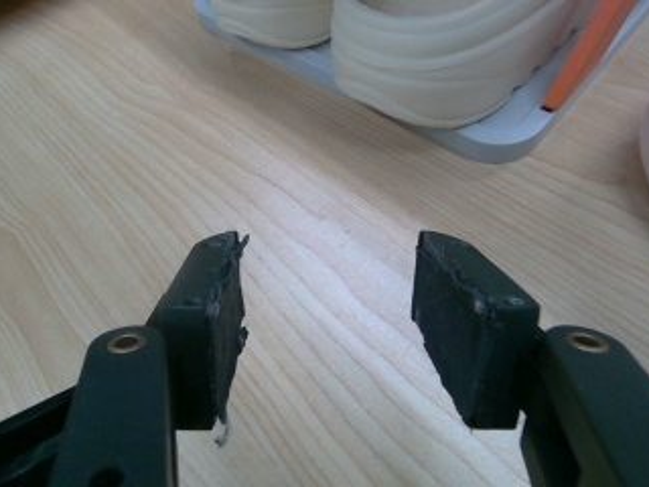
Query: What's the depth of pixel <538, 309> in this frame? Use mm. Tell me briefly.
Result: The estimated depth of pixel <538, 309> from the camera is 73 mm.
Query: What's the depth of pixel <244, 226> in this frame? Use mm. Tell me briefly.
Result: The estimated depth of pixel <244, 226> from the camera is 210 mm.
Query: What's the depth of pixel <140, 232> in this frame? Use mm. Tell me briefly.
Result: The estimated depth of pixel <140, 232> from the camera is 217 mm.
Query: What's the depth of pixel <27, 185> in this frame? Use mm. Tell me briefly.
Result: The estimated depth of pixel <27, 185> from the camera is 247 mm.
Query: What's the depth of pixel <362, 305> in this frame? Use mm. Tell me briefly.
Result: The estimated depth of pixel <362, 305> from the camera is 182 mm.
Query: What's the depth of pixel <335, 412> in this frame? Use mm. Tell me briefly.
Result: The estimated depth of pixel <335, 412> from the camera is 163 mm.
